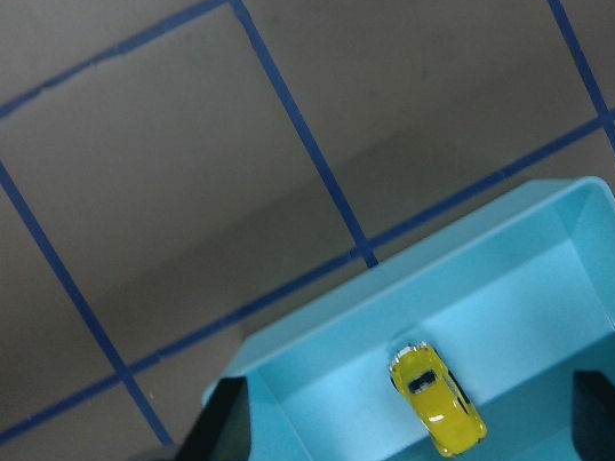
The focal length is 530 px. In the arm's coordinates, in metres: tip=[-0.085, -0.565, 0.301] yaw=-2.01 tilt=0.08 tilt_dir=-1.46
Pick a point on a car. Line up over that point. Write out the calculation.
Car: at (423, 379)
Spot straight below the gripper: (359, 236)
Gap right in the image ≈ 0.050 m
Gap up in the image ≈ -0.119 m
Image right, in the arm's axes = (cos(yaw), sin(yaw)) = (cos(-2.01), sin(-2.01)) = (-0.425, -0.905)
Image up, in the arm's axes = (-sin(yaw), cos(yaw)) = (0.905, -0.425)
Move = gap right * image right + gap up * image up = 0.050 * (-0.425, -0.905) + (-0.119) * (0.905, -0.425) = (-0.129, 0.005) m
Goal = tip + move = (-0.085, -0.565) + (-0.129, 0.005) = (-0.214, -0.560) m
Length of the move = sqrt((-0.129)^2 + 0.005^2) = 0.129 m
Already lined up (within 0.02 m)? 0.129 >= 0.02, so no
